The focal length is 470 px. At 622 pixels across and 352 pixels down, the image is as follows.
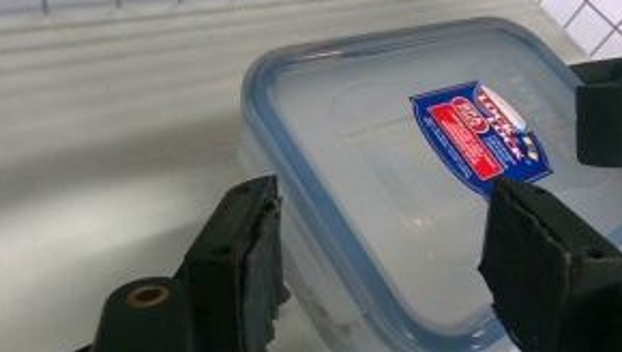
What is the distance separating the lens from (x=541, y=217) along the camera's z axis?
0.072 metres

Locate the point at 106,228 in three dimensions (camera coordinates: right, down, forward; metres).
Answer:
(-0.059, 0.015, 0.137)

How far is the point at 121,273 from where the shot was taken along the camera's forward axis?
0.431ft

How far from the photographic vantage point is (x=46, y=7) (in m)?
0.179

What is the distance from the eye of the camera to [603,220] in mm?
122

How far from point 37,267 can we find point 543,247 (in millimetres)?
123

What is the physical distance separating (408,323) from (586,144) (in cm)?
8.3

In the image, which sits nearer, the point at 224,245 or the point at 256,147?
the point at 224,245

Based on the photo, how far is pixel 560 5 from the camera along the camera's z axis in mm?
304

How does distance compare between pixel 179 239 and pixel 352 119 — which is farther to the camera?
pixel 179 239

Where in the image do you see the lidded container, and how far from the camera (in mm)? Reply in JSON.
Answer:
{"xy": [445, 177], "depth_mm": 118}

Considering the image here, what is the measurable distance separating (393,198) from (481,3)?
0.718 ft

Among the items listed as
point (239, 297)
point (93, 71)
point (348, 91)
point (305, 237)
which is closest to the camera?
point (239, 297)

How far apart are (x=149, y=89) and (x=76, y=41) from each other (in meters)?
0.032

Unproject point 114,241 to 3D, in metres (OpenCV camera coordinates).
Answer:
(-0.056, 0.019, 0.136)

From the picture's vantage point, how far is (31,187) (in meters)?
0.138

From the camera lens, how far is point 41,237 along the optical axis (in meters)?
0.131

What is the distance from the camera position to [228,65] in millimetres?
190
